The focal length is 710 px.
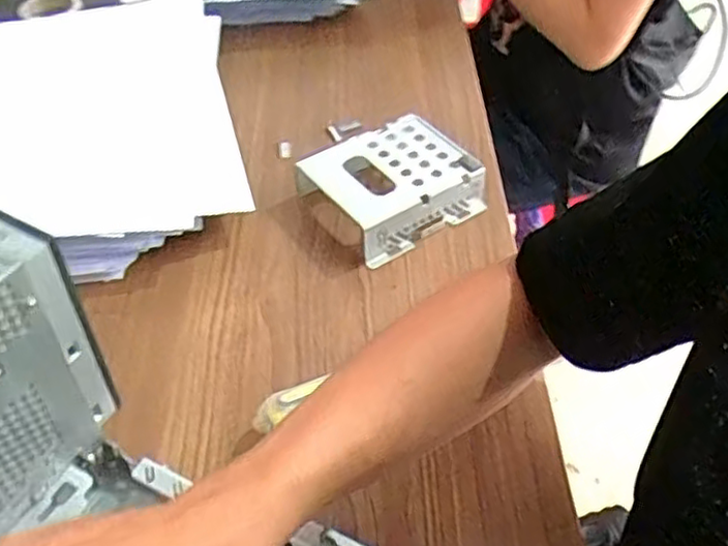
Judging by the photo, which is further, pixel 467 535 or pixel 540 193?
pixel 540 193

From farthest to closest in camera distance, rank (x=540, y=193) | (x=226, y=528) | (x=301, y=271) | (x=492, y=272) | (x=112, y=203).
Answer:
(x=112, y=203) > (x=540, y=193) > (x=301, y=271) > (x=492, y=272) > (x=226, y=528)

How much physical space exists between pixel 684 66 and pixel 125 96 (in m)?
0.830

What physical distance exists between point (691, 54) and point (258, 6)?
0.680 m

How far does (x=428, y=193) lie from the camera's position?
58.4 cm

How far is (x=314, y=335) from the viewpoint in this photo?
528 mm

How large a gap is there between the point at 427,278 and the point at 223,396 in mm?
189

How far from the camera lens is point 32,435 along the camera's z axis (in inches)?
14.65

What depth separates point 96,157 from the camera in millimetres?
1046

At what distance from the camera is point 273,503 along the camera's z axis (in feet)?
0.952

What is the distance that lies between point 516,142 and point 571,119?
0.265 feet

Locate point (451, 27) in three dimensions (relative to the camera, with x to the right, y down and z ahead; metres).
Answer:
(0.104, -0.291, 0.843)

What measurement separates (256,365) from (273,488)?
0.222 meters

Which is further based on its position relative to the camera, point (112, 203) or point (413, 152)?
point (112, 203)

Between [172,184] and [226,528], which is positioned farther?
[172,184]

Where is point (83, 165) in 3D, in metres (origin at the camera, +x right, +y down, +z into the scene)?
(-0.400, -0.153, 1.038)

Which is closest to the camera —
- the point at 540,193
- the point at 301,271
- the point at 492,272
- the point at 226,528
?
the point at 226,528

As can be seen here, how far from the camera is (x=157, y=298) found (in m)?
0.554

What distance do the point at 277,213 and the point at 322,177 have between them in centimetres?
5.0

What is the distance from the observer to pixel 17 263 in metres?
0.319

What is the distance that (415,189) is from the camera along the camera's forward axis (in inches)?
23.13

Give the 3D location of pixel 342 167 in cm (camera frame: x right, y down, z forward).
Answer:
(-1.8, -9.1, 61.1)

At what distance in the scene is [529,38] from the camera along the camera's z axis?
101.8 cm
